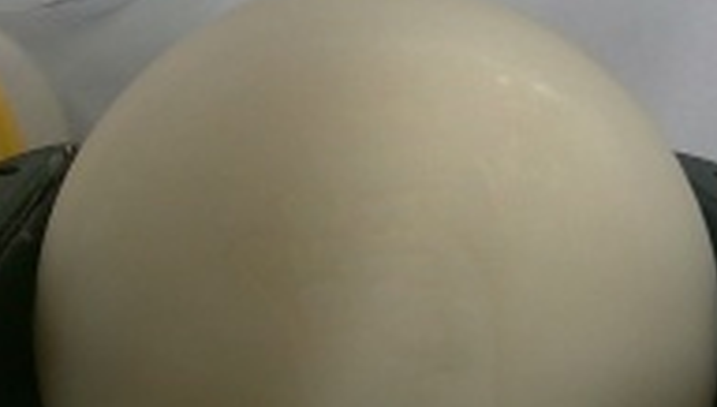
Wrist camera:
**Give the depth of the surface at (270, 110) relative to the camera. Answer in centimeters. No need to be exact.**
The surface at (270, 110) sits about 7 cm away.

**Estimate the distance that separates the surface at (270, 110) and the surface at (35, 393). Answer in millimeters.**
Straight line: 37 mm.

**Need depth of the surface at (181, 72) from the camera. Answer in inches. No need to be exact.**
Roughly 3 in.

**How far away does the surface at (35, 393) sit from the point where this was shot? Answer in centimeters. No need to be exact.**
8 cm, roughly.

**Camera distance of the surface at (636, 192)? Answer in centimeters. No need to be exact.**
Estimated at 7 cm.

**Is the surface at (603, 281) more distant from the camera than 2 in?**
Yes.

